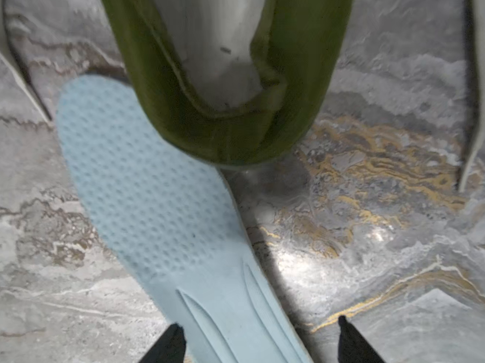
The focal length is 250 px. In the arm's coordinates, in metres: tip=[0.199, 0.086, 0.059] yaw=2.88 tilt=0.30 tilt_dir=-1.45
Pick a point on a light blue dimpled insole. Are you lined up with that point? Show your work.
Light blue dimpled insole: at (156, 199)
Going straight down, the gripper lands at: (273, 273)
Error right in the picture ≈ -0.068 m
Error up in the picture ≈ 0.040 m
Picture right, in the arm's axes = (cos(yaw), sin(yaw)) = (cos(2.88), sin(2.88)) = (-0.966, 0.259)
Picture up, in the arm's axes = (-sin(yaw), cos(yaw)) = (-0.259, -0.966)
Move = error right × picture right + error up × picture up = -0.068 × (-0.966, 0.259) + 0.040 × (-0.259, -0.966) = (0.055, -0.056) m
Goal = tip + move = (0.199, 0.086) + (0.055, -0.056) = (0.254, 0.030) m
Distance to move = √(0.055² + (-0.056)²) = 0.078 m
Lined up (within 0.02 m)? 0.078 ≥ 0.02, so no
